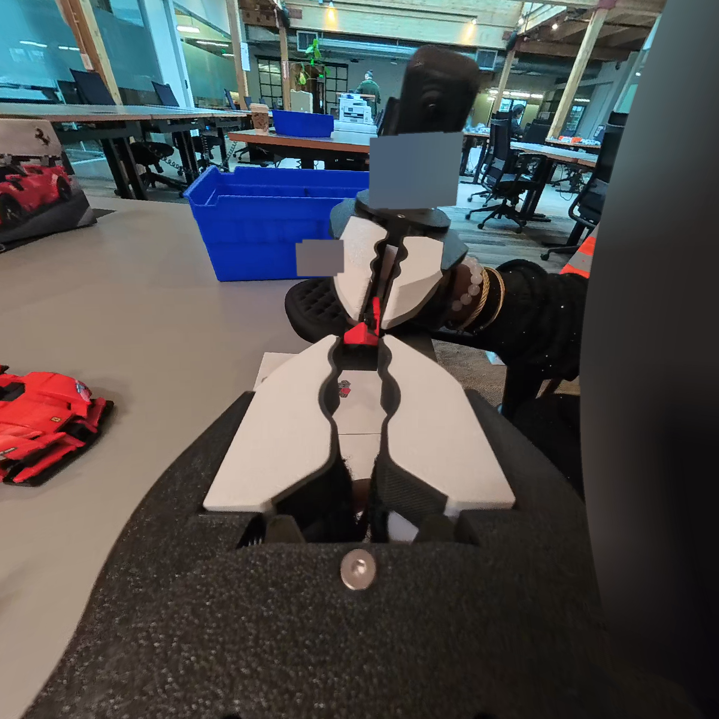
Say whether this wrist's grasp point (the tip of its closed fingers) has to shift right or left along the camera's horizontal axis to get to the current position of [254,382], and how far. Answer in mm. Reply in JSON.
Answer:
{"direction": "left", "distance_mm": 87}

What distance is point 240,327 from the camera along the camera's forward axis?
311 millimetres

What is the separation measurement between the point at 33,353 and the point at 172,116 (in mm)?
3416

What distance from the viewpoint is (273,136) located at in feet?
4.782

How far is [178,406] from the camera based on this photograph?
0.224 metres

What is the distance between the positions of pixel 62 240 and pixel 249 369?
0.447 metres

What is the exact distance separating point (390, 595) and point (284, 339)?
0.272m

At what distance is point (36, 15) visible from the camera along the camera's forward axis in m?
3.715

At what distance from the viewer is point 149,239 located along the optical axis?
0.489 meters

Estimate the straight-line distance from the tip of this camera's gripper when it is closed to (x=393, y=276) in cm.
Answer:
4.5

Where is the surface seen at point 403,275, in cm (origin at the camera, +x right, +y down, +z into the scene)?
(2.3, -4.5, 16.1)

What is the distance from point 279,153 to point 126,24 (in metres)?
5.882

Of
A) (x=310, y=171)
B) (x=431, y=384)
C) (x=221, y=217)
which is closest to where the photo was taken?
(x=431, y=384)

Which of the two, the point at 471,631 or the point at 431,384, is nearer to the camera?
the point at 471,631

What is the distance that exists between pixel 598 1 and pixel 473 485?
7.602 m

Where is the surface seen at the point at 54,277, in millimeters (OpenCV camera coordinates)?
(-372, -100, 367)

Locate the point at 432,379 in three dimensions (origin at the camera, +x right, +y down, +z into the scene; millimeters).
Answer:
(24, 7, 99)

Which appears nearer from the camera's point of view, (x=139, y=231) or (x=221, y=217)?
(x=221, y=217)

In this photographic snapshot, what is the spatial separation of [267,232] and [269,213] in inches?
0.89

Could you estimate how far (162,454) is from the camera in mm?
192

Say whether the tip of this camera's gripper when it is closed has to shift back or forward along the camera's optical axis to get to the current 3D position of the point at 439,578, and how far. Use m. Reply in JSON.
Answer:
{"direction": "back", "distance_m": 0.096}

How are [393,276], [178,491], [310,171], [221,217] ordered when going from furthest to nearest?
[310,171] → [221,217] → [393,276] → [178,491]

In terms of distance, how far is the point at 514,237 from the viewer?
3.109 meters

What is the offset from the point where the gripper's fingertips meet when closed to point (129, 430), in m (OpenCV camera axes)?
(-0.156, 0.057, 0.060)

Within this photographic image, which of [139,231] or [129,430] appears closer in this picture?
[129,430]

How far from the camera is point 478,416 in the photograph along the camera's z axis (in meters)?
0.085

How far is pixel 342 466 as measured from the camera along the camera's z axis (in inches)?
7.31
